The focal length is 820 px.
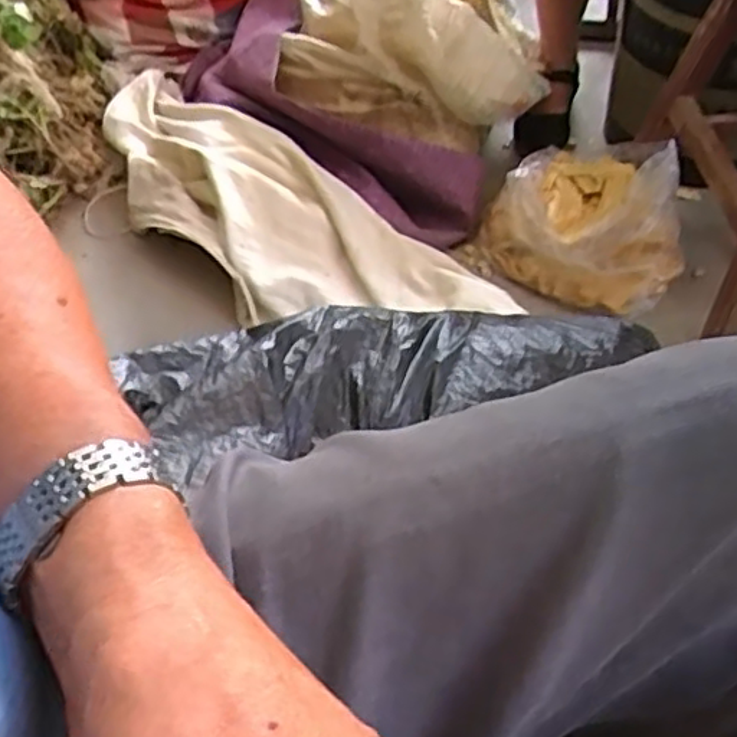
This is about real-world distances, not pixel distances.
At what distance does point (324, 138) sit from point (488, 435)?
88.3 centimetres

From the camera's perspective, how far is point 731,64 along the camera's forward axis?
1.081m

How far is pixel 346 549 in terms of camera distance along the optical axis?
317mm

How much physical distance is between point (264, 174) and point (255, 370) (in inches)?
19.23

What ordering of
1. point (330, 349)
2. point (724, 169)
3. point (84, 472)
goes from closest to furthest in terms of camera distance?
point (84, 472) < point (330, 349) < point (724, 169)

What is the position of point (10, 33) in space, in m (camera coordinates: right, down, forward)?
(-0.450, -0.421, 1.057)

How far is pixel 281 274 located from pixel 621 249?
1.401 ft

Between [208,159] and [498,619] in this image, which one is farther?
[208,159]

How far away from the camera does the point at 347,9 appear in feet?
3.728

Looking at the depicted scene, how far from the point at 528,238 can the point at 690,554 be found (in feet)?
2.584

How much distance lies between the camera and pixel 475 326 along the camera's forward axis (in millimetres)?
744

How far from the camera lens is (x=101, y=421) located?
24.2cm

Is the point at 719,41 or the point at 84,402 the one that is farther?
the point at 719,41

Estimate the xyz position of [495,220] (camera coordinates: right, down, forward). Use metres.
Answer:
(0.171, -0.197, 1.092)

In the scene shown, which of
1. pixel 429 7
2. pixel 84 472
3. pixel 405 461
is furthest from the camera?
pixel 429 7

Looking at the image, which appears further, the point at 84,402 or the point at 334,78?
the point at 334,78

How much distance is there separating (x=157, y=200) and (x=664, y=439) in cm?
92.2

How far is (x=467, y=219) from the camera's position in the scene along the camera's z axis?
1161 millimetres

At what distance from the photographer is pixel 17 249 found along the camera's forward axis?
0.287m

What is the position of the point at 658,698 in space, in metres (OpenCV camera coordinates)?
(0.134, 0.153, 0.369)

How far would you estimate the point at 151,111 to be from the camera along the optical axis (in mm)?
1283

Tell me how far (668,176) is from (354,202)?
420mm

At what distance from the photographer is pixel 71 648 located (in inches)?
8.18
